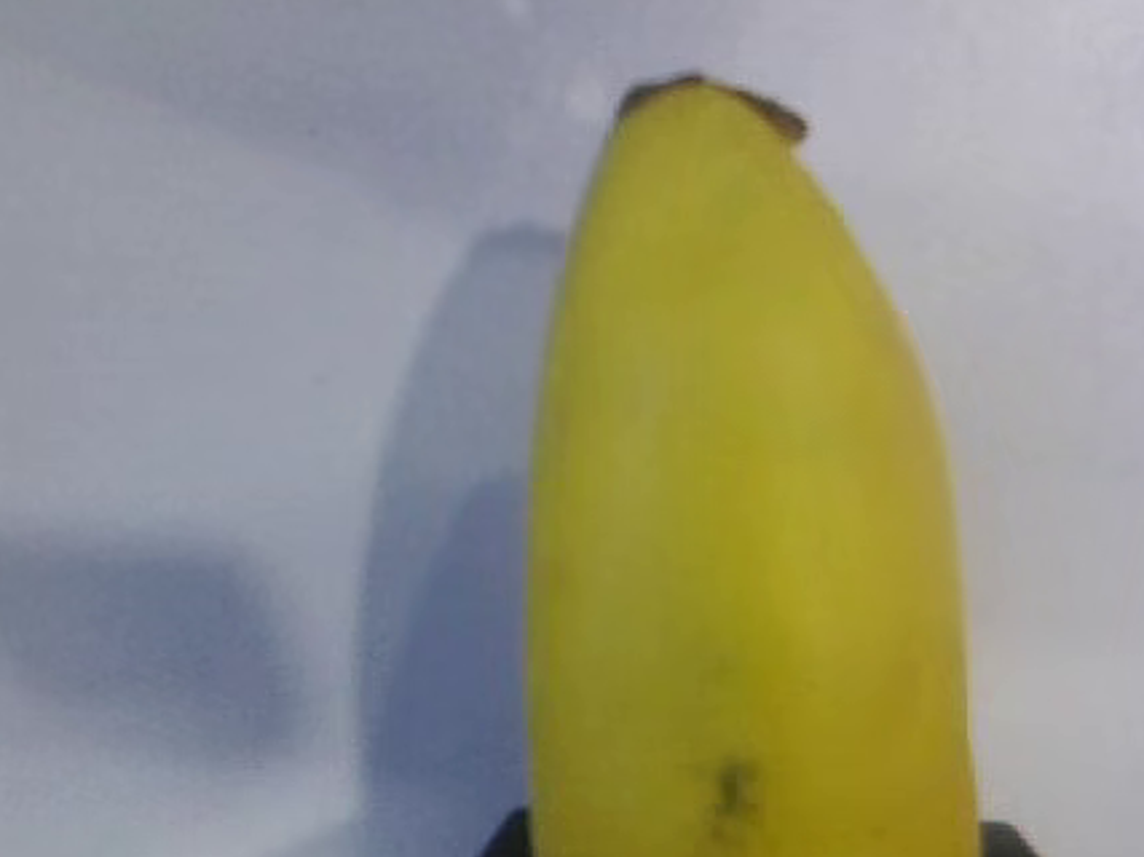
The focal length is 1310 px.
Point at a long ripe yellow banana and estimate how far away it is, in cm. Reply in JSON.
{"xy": [756, 844], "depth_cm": 8.3}
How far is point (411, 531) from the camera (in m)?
0.135
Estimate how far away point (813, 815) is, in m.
0.084
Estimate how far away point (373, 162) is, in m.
0.127
